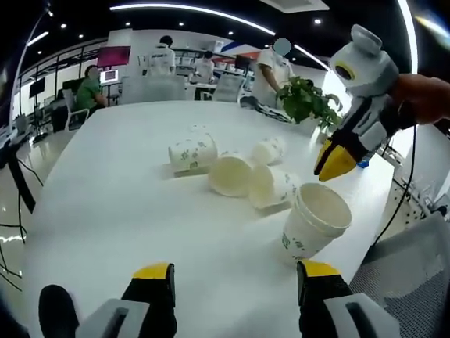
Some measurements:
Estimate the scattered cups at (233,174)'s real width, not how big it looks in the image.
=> 6.6 centimetres.
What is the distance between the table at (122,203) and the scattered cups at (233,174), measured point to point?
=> 19.6 centimetres.
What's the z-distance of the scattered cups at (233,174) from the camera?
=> 27.5 centimetres.
